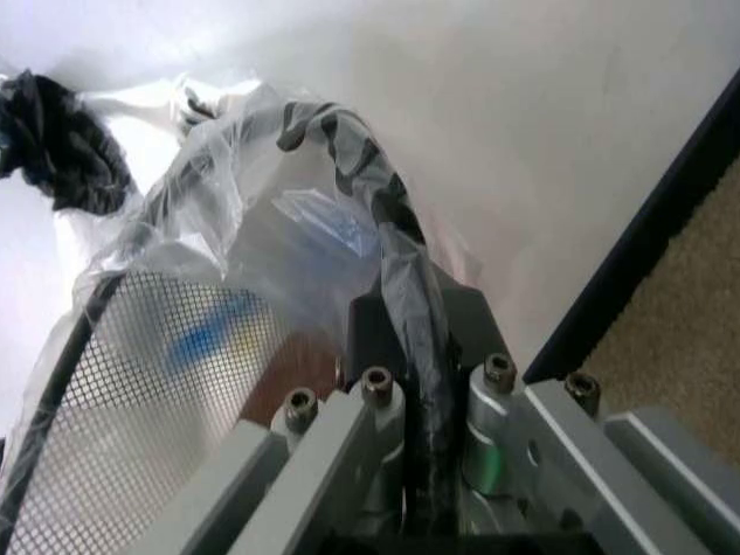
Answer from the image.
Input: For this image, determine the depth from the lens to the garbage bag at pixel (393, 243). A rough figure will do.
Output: 11 cm.
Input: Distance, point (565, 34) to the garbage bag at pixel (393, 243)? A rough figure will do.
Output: 35 cm.
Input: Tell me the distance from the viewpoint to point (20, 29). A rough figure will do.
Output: 35 cm.
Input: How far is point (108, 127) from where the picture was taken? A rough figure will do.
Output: 35 cm.
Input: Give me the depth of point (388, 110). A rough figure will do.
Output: 38 cm.
